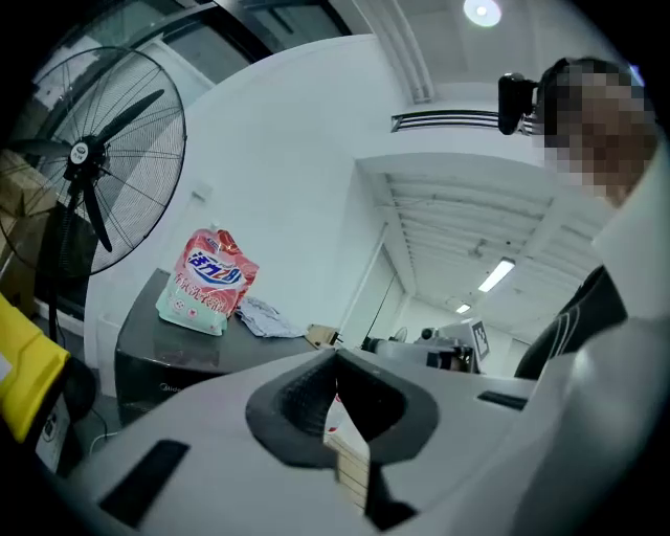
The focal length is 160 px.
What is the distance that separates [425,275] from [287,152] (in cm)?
389.5

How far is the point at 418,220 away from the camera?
222.2 centimetres

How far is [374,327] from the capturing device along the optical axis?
11.168 feet

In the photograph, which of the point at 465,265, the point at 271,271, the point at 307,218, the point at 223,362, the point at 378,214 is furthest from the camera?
the point at 465,265

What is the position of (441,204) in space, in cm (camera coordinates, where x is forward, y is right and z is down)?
(172.7, 137.3, -82.6)

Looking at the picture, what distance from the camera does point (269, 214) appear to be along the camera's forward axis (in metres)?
1.002

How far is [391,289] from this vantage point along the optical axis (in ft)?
11.829

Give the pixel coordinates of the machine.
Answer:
[157,340]

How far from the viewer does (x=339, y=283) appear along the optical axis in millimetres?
1785

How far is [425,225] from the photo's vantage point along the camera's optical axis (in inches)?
87.58

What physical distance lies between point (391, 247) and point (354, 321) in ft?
4.901

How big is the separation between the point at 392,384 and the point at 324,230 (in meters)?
1.416

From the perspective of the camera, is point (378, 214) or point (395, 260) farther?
point (395, 260)

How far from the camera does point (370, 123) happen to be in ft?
4.754

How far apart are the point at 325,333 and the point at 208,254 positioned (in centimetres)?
165.3

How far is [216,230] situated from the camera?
36.2cm

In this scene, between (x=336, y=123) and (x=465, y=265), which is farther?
(x=465, y=265)

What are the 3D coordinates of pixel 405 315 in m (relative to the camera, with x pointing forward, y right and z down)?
(4.225, 2.047, 1.355)
